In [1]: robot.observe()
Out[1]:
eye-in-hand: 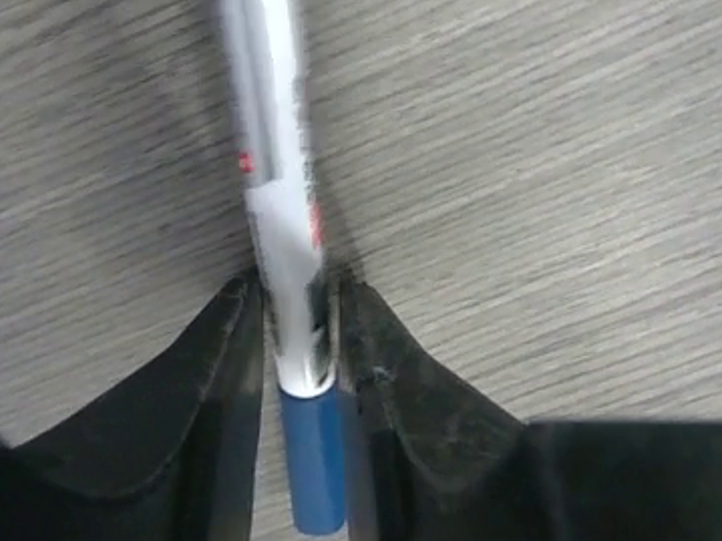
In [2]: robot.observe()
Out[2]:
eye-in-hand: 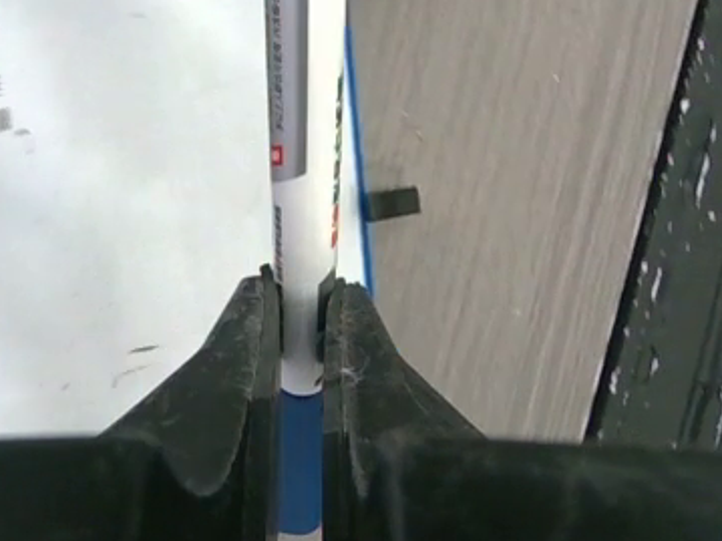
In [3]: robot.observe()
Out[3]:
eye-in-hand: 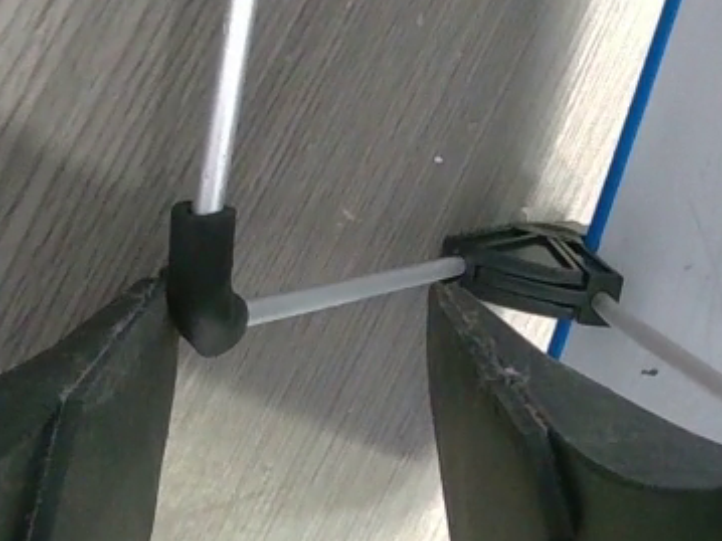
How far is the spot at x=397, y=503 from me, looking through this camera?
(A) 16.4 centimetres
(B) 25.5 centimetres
(B)
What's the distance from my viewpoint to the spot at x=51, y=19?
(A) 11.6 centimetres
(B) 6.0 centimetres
(A)
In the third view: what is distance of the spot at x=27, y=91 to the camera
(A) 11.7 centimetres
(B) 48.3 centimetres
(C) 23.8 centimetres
(A)
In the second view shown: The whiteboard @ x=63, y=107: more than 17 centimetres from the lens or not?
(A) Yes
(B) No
(A)
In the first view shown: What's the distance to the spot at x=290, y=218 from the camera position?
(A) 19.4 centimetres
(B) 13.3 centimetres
(B)
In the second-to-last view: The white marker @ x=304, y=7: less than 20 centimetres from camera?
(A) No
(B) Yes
(B)
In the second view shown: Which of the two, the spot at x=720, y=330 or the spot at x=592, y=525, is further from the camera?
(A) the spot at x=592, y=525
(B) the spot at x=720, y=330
(B)
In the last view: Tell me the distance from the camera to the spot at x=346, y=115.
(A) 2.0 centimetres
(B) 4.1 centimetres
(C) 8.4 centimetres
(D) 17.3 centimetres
(D)
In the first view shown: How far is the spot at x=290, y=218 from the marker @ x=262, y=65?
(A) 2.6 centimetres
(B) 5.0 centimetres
(A)
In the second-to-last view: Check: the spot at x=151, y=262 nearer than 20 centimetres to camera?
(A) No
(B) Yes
(A)
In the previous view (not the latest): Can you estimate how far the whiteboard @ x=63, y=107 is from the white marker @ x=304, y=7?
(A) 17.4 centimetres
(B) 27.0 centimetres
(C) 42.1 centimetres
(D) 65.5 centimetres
(A)
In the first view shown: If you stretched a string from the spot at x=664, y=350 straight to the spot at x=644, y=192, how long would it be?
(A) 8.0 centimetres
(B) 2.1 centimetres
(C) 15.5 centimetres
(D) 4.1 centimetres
(D)
